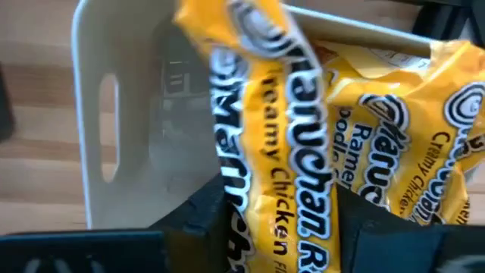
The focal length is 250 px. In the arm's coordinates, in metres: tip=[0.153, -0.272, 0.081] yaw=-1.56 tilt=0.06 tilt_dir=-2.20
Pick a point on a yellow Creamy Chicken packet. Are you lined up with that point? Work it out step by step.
Yellow Creamy Chicken packet: at (265, 152)
Spot straight below the gripper: (271, 179)
Offset right in the picture ≈ -0.007 m
Offset up in the picture ≈ 0.027 m
Picture right, in the arm's axes = (cos(yaw), sin(yaw)) = (cos(-1.56), sin(-1.56)) = (0.011, -1.000)
Picture up, in the arm's axes = (-sin(yaw), cos(yaw)) = (1.000, 0.011)
Move = offset right * picture right + offset up * picture up = -0.007 * (0.011, -1.000) + 0.027 * (1.000, 0.011) = (0.027, 0.007) m
New position = tip + move = (0.153, -0.272) + (0.027, 0.007) = (0.180, -0.265) m
Length of the move = sqrt(0.027^2 + 0.007^2) = 0.028 m
Lined up (within 0.02 m)? 0.028 >= 0.02, so no
